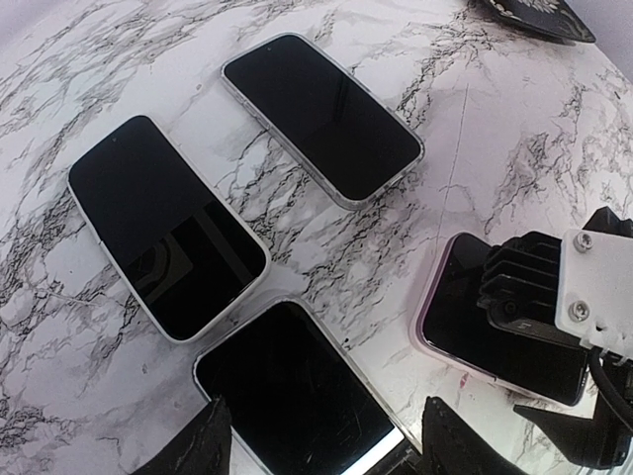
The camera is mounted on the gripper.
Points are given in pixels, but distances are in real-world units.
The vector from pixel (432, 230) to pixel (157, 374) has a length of 190 millimetres.
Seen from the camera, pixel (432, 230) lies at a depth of 206 millimetres.
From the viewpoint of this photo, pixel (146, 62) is 228 millimetres away.
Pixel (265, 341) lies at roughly 167 millimetres from the camera.
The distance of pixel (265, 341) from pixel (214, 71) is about 203 millimetres.
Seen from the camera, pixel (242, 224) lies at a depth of 184 millimetres.
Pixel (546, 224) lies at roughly 216 millimetres from the camera.
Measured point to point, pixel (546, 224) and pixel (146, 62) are 349 millimetres apart.
